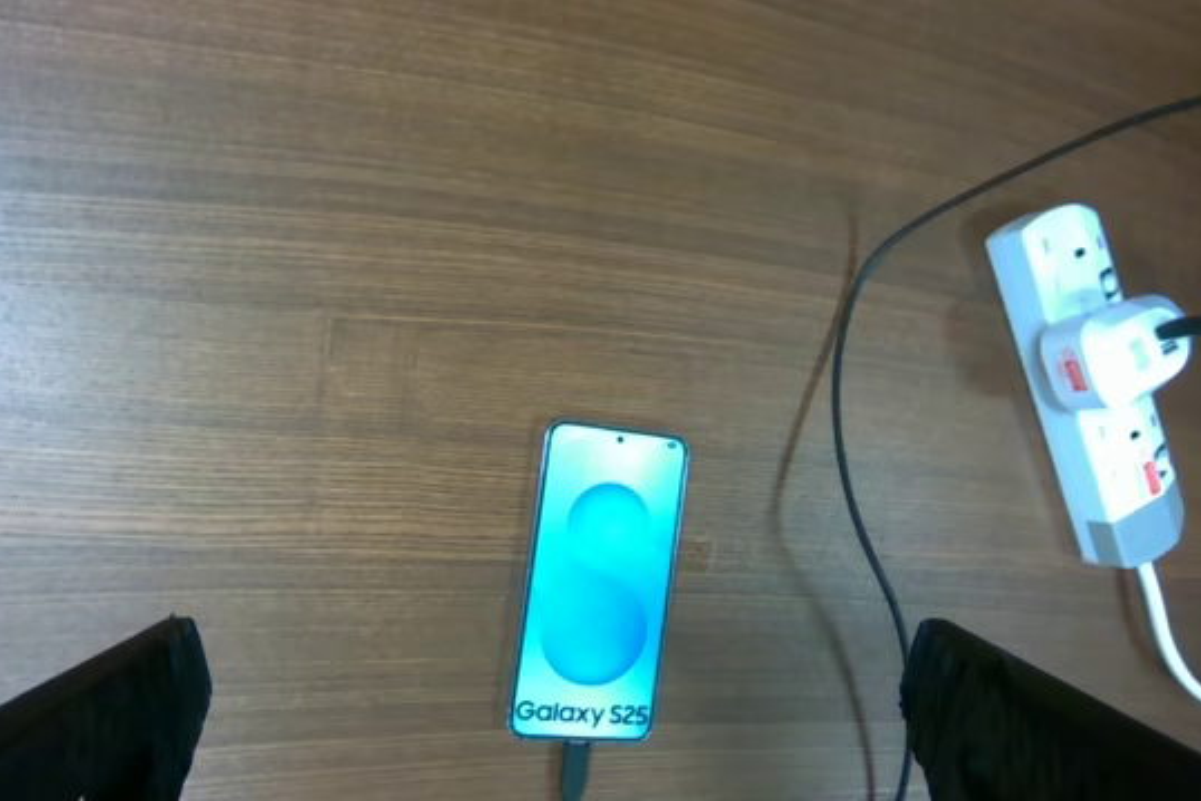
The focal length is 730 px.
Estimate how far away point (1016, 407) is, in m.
0.414
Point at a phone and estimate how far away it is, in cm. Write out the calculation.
Position in the image: (615, 469)
Edges: (580, 739), (619, 429)
Apparent span = √((619 - 580)² + (739 - 429)²) = 312 px
Physical span ≈ 14.5 cm
Distance = focal length × physical span / apparent span = 730 × 14.5 / 312 = 33.9 cm
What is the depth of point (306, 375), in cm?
31.5
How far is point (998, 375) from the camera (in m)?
0.412
